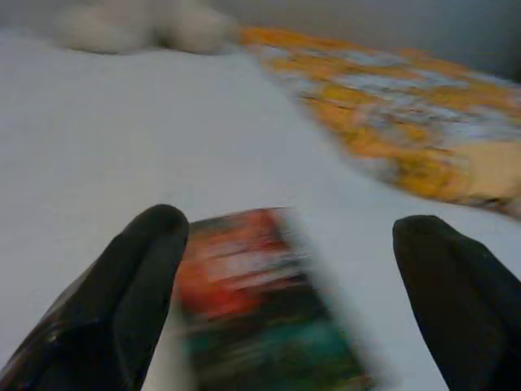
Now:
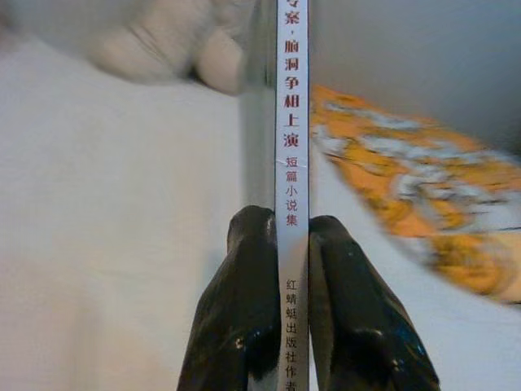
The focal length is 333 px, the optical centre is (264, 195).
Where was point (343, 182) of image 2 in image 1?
[315, 121]
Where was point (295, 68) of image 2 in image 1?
moved
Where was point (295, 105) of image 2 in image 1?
moved
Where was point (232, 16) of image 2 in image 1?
out of view
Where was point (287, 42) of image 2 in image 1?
moved
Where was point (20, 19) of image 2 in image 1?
out of view
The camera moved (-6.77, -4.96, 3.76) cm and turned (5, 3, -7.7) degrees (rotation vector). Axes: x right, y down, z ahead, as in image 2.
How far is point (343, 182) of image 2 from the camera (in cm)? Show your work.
Same point in image 1: (315, 121)
Lens distortion: small
Without the rotation = (315, 121) rotated by (-5, -3, 7.7) degrees = (304, 157)
Disparity in x = 304 - 343 = -39 px
Pixels from centre = 304 - 264 = 40 px
Depth = (focal length × move right - pixels from centre × move ahead) / disparity = (333 × (-6.77) - 40 × 3.76) / (-39) = (-2254.41 - 150.4) / (-39) = -2404.81 / (-39) = 61.7 cm
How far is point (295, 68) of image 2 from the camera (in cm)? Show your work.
Same point in image 1: it moved, so can't triangulate
Estimated depth ≈ 8.6 cm
